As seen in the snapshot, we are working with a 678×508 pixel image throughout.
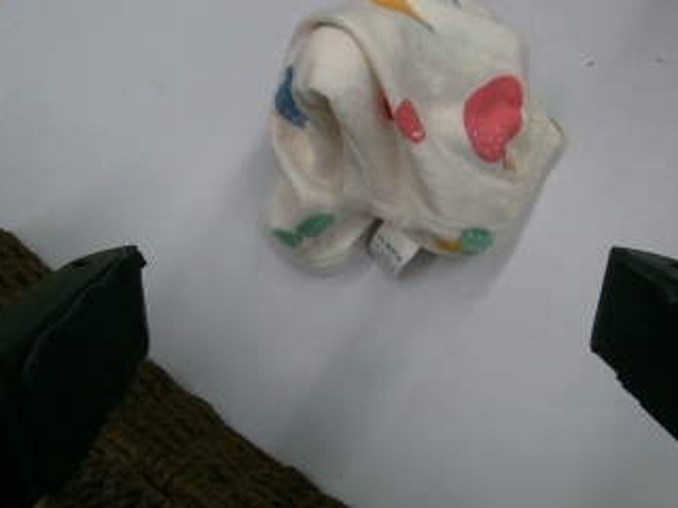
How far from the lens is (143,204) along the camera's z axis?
25.2 cm

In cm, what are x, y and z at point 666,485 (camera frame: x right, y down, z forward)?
(13.7, 9.7, 19.3)

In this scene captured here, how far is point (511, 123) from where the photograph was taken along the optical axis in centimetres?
19.0

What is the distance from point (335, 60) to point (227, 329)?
5.44 inches

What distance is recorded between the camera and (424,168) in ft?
0.554

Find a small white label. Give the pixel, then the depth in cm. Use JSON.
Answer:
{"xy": [390, 248], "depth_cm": 21.3}

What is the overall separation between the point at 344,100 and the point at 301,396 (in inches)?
5.35

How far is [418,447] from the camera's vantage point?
0.677 feet

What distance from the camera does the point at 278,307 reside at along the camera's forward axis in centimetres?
22.9

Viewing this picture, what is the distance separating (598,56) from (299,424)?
24.3cm

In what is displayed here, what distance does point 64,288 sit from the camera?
0.234 feet

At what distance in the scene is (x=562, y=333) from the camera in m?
0.211

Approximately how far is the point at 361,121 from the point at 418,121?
21 mm

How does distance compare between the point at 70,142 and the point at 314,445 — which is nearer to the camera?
the point at 314,445

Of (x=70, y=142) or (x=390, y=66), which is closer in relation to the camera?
(x=390, y=66)

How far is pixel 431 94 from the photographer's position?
0.175 m

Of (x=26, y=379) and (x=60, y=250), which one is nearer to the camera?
(x=26, y=379)

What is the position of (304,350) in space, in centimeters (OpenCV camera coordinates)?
(-1.7, 4.7, 22.3)
